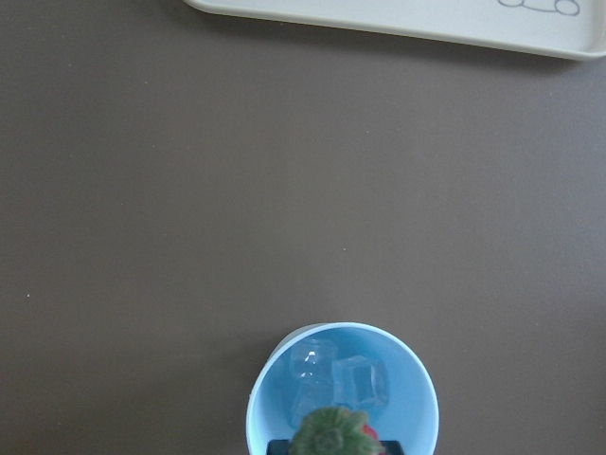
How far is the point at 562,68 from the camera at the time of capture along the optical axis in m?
0.294

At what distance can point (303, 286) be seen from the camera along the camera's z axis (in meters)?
0.260

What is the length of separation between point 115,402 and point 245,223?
122 mm

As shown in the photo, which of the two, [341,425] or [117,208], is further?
[117,208]

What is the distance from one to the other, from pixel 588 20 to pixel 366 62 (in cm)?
16.0

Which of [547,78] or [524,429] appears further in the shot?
[547,78]

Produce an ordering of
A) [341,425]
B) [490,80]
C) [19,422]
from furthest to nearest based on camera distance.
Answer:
[490,80], [19,422], [341,425]

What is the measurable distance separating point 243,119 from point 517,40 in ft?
0.615

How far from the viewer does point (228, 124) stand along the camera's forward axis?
265 millimetres

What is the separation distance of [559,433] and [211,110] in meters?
0.288

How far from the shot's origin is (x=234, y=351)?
9.89 inches

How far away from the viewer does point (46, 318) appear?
242 mm

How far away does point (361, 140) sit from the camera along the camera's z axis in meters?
0.273

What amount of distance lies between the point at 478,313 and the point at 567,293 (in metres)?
0.061

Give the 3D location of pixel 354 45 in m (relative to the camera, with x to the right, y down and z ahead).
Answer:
(0.032, -0.117, 0.280)

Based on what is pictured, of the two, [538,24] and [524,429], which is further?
[538,24]

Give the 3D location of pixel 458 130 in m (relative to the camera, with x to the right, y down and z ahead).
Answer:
(0.099, -0.064, 0.281)

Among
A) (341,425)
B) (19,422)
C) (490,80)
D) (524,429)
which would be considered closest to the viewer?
(341,425)

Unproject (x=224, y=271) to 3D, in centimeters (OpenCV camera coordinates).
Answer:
(-4.6, 2.4, 25.6)

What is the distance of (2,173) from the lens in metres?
0.248

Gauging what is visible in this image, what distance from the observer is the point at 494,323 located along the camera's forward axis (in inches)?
10.63

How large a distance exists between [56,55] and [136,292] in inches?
5.82

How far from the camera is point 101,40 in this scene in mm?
263
